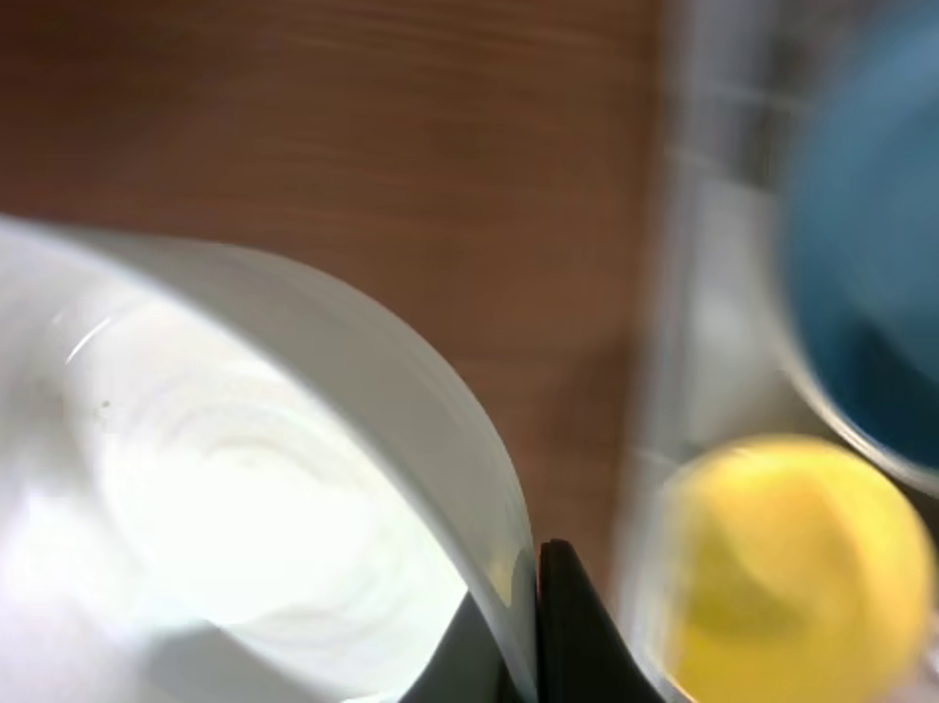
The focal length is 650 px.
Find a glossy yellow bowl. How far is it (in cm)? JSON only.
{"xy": [803, 563], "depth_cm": 31.0}
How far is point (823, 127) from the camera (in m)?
0.267
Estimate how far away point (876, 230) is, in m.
0.280
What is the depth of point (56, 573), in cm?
13.4
